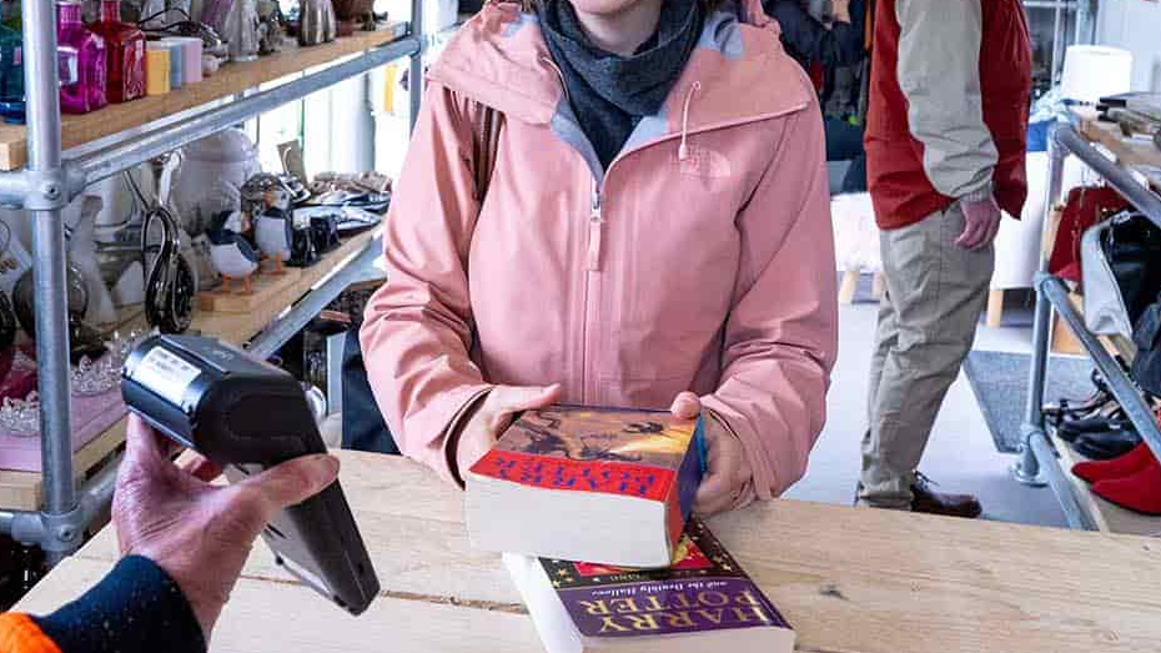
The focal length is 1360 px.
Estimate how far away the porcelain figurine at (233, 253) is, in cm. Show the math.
Endpoints: (219, 217), (244, 286)
Physical size ≈ 18.9 cm
Size in the image = √((244 - 219)² + (286 - 217)²) = 73 px
Distance = focal length × physical size / size in the image = 1360 × 18.9 / 73 = 352.1 cm
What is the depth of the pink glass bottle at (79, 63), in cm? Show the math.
Endpoints: (80, 1), (81, 113)
Physical size ≈ 20.5 cm
Size in the image = √((81 - 80)² + (113 - 1)²) = 112 px
Distance = focal length × physical size / size in the image = 1360 × 20.5 / 112 = 248.9 cm
